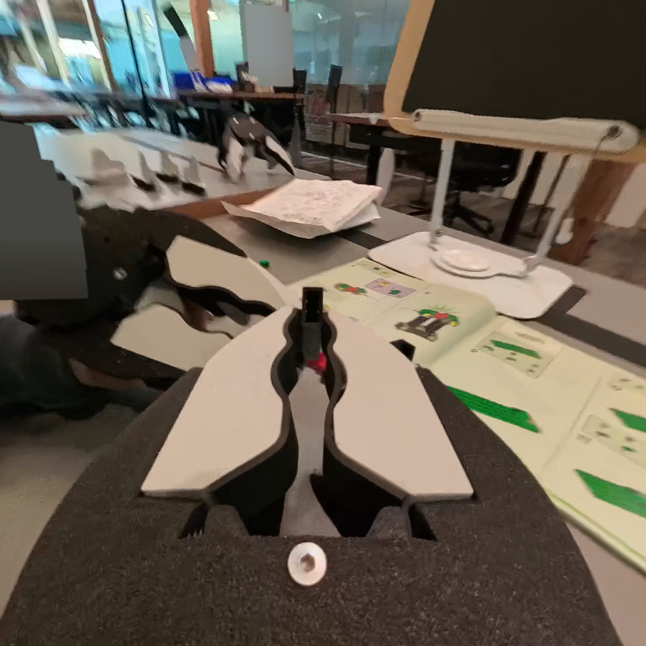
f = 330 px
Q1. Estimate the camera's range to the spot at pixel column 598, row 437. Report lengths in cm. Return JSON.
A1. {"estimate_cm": 23.2}

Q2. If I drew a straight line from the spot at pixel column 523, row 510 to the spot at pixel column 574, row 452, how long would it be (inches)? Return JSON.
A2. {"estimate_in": 8.3}

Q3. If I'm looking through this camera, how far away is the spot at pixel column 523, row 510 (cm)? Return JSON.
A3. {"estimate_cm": 6.1}

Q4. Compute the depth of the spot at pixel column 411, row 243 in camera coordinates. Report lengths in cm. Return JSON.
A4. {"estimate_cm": 51.4}

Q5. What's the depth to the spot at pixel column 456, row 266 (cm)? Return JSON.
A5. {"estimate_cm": 43.4}

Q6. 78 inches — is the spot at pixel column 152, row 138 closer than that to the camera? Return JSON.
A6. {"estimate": true}

